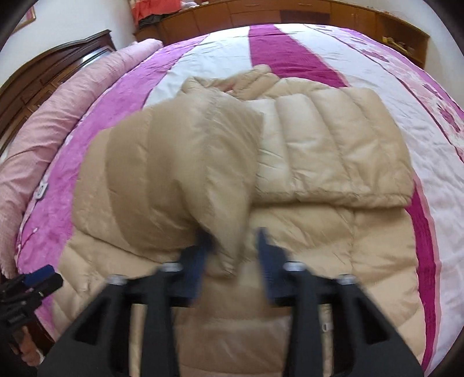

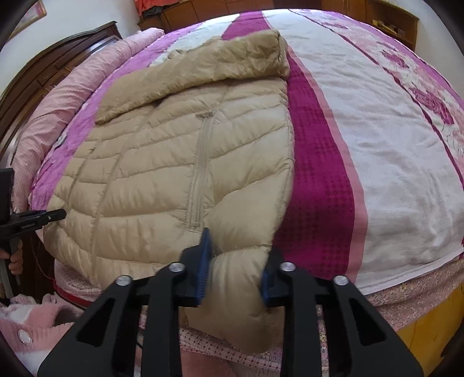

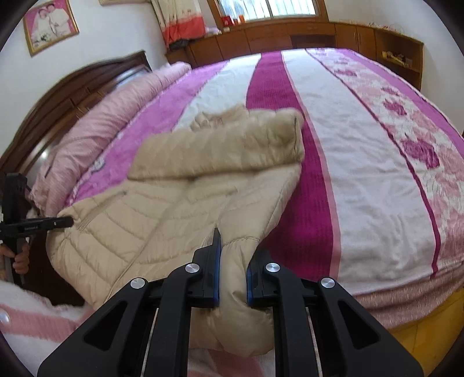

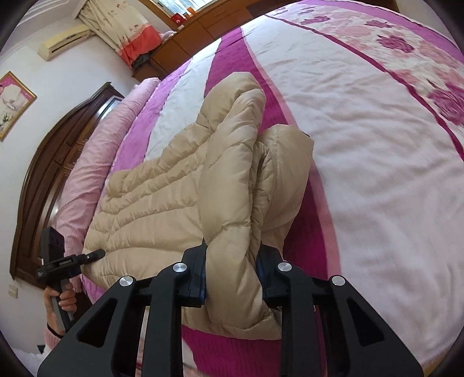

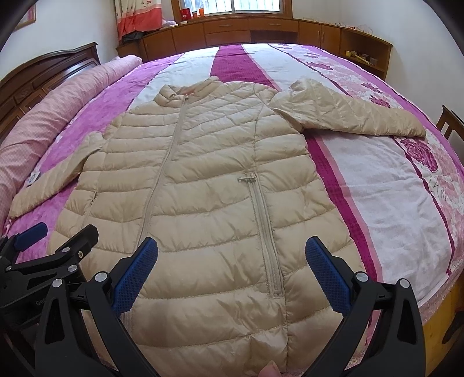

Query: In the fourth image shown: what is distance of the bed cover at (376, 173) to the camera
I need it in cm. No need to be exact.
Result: 14 centimetres
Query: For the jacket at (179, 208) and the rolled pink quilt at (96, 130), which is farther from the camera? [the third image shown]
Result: The rolled pink quilt
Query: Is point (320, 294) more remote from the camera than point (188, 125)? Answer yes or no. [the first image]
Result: No
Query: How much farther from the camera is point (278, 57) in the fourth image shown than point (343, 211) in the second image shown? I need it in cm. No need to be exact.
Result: 22 centimetres
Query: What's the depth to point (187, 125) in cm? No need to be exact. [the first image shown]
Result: 11 centimetres
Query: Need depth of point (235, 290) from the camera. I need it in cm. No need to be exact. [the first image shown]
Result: 12 centimetres
